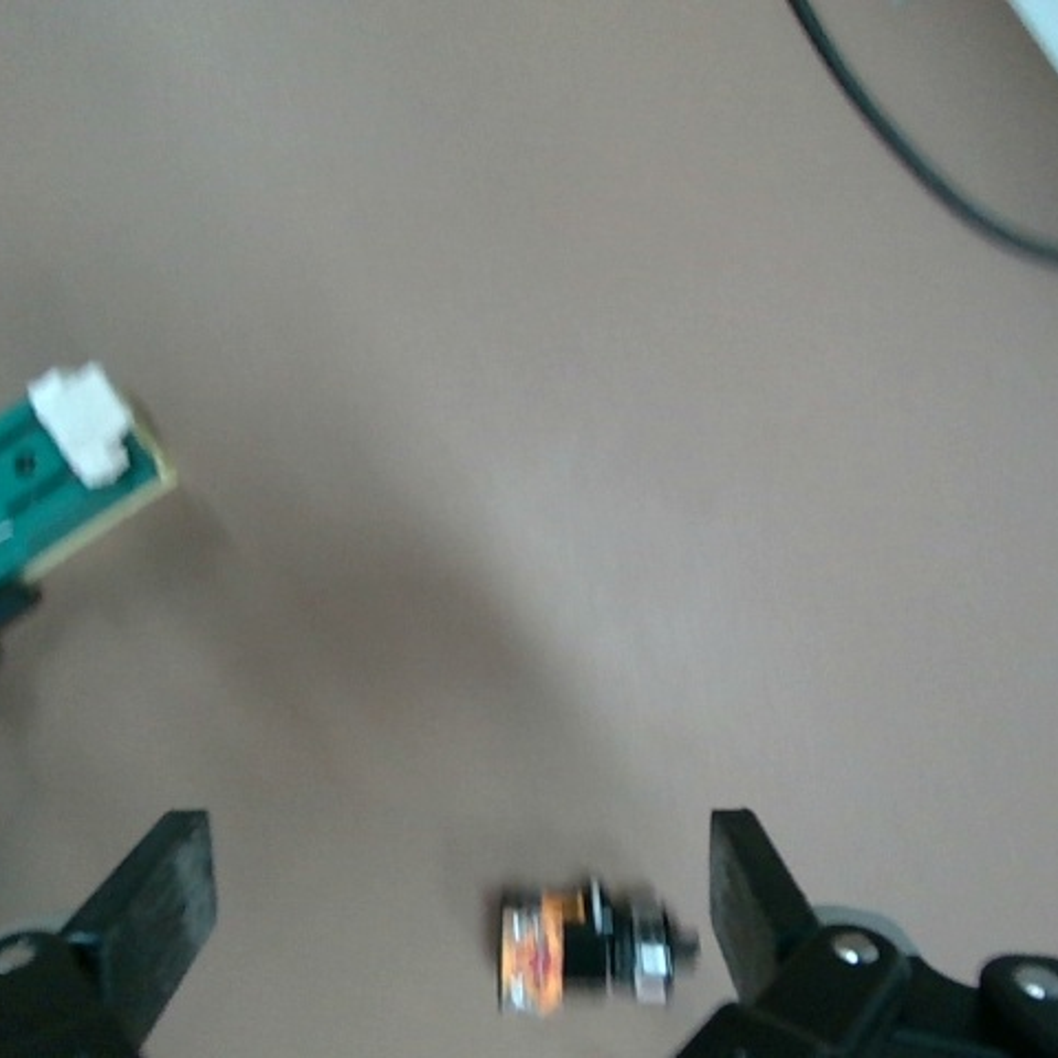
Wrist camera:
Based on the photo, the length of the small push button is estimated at 7.6 centimeters.
